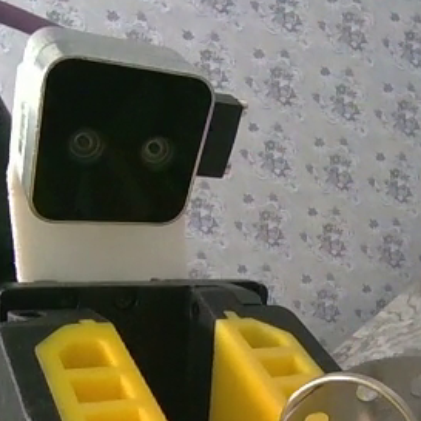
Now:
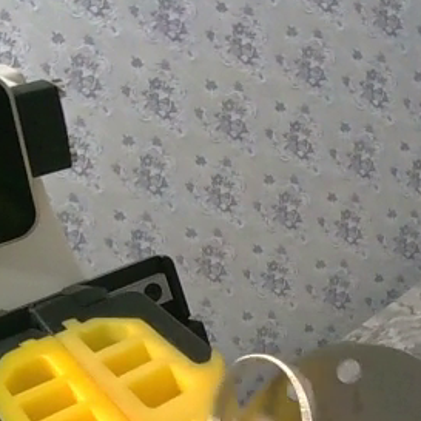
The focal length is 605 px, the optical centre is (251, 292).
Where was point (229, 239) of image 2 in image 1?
[213, 261]
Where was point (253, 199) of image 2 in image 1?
[234, 219]
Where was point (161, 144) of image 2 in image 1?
hidden
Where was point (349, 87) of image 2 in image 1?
[319, 102]
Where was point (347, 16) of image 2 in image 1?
[312, 34]
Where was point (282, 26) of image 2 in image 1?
[249, 49]
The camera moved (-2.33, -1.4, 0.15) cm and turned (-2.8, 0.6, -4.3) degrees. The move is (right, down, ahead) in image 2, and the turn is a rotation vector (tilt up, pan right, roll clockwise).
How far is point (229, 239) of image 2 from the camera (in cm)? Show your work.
Match in image 1: (213, 261)
Lens distortion: small
Without the rotation = (213, 261) rotated by (2.8, -0.6, 4.3) degrees = (210, 228)
Disparity in x = 210 - 229 = -19 px
Pixels from centre = 210 - 251 = -41 px
Depth = (focal length * move right - pixels from centre * move ahead) / disparity = (605 * (-2.33) - (-41) * 0.15) / (-19) = (-1409.65 - (-6.15)) / (-19) = -1403.5 / (-19) = 73.9 cm
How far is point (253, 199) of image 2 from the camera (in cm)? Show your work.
Match in image 1: (234, 219)
Lens distortion: small
Without the rotation = (234, 219) rotated by (2.8, -0.6, 4.3) degrees = (234, 187)
Disparity in x = 234 - 253 = -19 px
Pixels from centre = 234 - 251 = -17 px
Depth = (focal length * move right - pixels from centre * move ahead) / disparity = (605 * (-2.33) - (-17) * 0.15) / (-19) = (-1409.65 - (-2.55)) / (-19) = -1407.1 / (-19) = 74.1 cm
